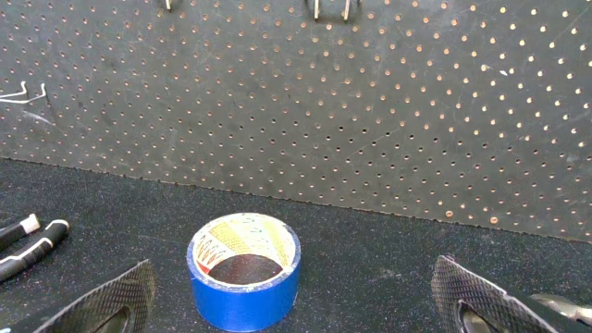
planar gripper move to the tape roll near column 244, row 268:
49 millimetres to the left and 140 millimetres down
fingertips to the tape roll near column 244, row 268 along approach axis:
129 millimetres
